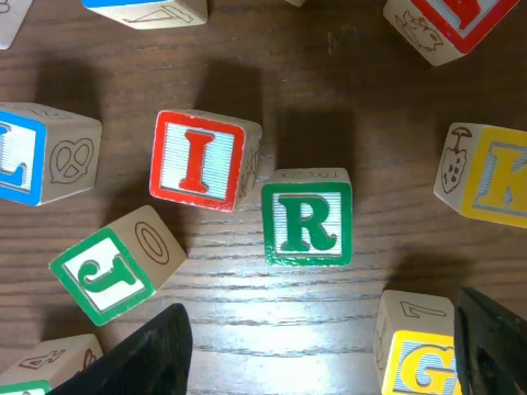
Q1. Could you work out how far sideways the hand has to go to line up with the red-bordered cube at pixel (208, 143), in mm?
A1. left: 34

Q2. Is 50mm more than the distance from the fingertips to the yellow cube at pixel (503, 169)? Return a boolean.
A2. false

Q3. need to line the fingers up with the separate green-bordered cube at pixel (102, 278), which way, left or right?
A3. left

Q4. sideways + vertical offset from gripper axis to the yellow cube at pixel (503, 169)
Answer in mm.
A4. right: 61, then up: 32

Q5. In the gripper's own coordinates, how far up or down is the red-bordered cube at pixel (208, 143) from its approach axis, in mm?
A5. up: 39

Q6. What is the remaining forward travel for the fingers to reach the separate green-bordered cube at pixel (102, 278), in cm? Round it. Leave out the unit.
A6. 3

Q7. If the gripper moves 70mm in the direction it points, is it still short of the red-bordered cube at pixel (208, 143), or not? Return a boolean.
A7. false

